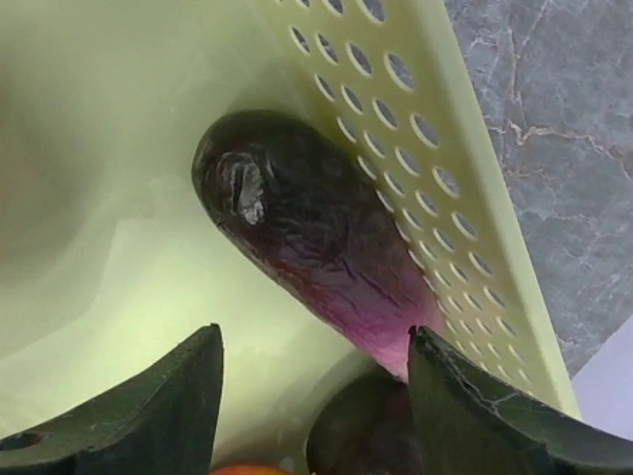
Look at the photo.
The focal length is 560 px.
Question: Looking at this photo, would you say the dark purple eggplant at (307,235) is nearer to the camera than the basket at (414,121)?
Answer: no

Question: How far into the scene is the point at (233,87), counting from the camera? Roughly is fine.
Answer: 0.17 metres

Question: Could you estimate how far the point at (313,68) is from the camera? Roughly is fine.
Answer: 0.16 metres

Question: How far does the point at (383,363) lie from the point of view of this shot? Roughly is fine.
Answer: 0.21 metres

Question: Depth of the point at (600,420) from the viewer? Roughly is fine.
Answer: 0.33 metres

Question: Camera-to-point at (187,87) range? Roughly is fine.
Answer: 0.16 metres

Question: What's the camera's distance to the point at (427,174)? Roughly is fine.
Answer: 0.14 metres

